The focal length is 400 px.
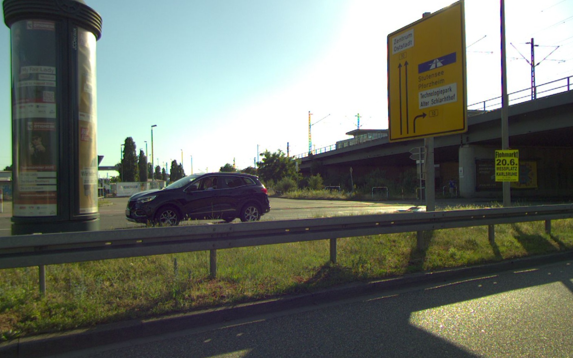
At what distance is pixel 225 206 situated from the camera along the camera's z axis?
12.0m

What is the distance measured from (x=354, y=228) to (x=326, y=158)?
70.7m

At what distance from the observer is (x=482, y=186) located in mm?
38326

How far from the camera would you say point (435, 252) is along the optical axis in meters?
6.80

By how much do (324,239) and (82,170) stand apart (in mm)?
4805

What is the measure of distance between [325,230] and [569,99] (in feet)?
90.9

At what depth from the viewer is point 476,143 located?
125 ft

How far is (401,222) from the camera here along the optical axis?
260 inches

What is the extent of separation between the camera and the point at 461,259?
639 cm

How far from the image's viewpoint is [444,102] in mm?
10042

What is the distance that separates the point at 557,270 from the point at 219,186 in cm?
829

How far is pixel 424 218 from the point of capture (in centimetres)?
694

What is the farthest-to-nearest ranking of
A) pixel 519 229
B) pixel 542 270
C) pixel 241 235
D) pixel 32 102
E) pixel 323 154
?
pixel 323 154 → pixel 519 229 → pixel 32 102 → pixel 542 270 → pixel 241 235

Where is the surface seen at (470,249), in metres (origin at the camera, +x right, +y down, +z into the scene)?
(3.15, 1.17, 7.09)

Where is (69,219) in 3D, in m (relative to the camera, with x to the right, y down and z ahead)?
(-3.95, 0.71, 7.03)

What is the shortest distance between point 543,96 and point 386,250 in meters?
26.6

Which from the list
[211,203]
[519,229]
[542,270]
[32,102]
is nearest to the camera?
[542,270]

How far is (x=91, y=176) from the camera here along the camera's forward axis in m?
7.66

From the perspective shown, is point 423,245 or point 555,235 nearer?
point 423,245

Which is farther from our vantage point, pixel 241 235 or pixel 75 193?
pixel 75 193

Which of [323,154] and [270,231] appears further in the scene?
[323,154]

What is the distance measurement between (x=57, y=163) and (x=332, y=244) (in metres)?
5.03

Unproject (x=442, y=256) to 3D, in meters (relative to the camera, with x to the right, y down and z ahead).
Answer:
(2.48, 1.20, 6.56)
